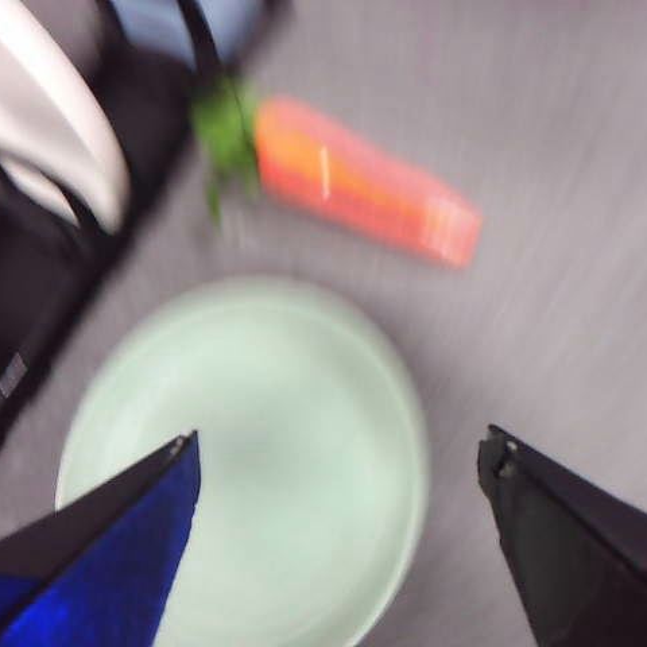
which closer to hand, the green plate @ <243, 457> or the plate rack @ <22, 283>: green plate
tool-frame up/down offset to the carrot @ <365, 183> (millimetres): up 26
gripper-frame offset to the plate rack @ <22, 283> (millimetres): left 214; down 47; forward 281
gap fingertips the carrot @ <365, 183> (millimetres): 233
